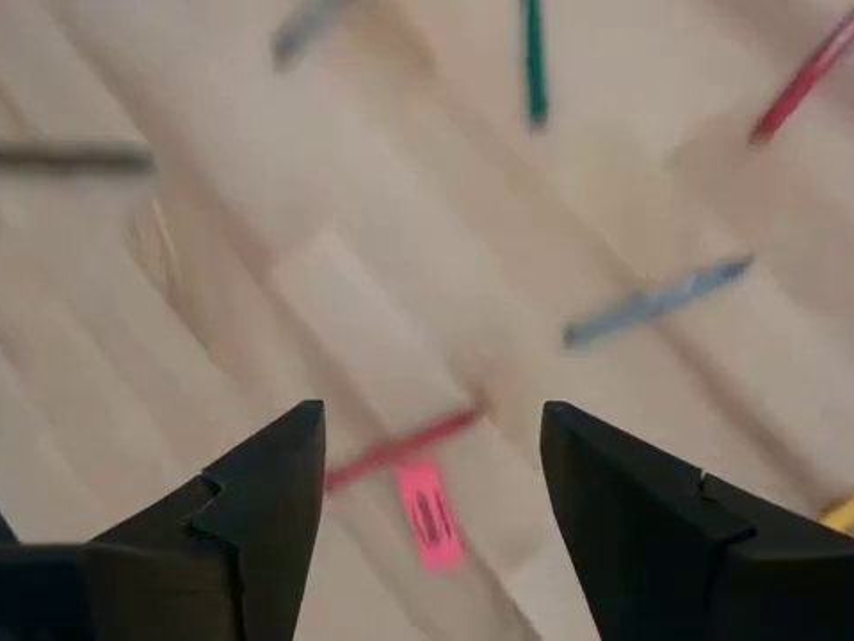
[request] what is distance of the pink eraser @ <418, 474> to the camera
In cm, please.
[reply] 27.6 cm or so.
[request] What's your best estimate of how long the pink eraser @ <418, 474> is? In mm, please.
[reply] I'd guess 52 mm.
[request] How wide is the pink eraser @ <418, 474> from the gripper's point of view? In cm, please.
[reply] 2.0 cm wide.
